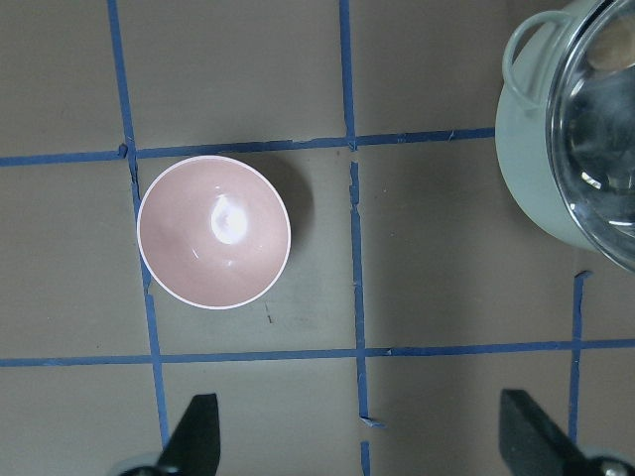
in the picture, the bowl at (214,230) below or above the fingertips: above
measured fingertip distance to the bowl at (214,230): 37.3 centimeters
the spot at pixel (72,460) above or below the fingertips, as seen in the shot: below
